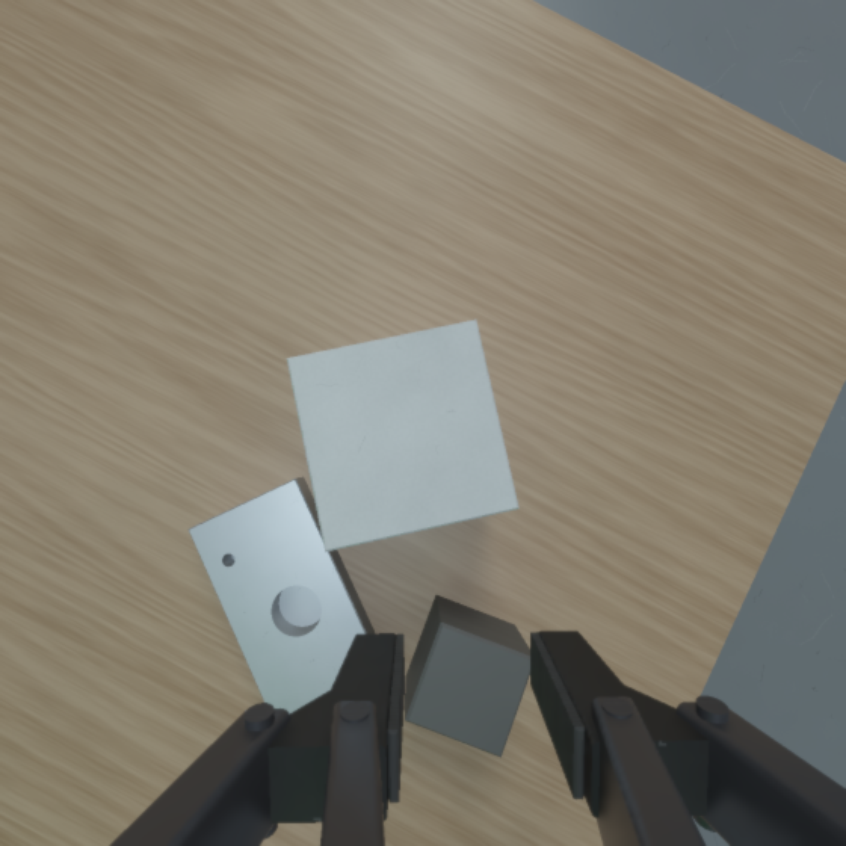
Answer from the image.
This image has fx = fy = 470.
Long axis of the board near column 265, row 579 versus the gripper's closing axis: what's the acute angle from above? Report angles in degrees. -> about 65 deg
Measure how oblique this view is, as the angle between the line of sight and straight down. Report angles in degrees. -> about 4 deg
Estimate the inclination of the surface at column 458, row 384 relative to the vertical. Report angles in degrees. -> about 90 deg
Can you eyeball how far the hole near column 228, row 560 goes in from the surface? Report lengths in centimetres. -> about 1 cm
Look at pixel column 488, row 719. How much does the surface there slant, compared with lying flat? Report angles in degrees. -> about 0 deg
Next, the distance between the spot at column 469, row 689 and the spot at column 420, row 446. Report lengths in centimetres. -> about 8 cm
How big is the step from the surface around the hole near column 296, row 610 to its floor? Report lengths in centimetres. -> about 1 cm
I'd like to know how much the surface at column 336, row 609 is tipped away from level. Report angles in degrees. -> about 0 deg
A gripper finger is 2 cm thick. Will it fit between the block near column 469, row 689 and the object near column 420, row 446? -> yes
